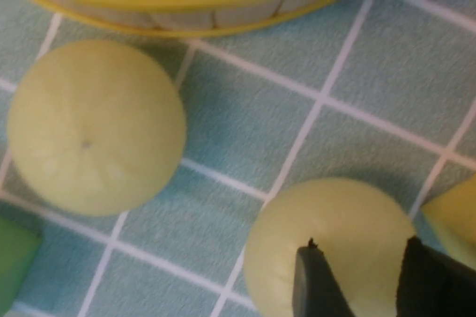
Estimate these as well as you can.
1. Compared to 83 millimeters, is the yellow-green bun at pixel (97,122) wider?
no
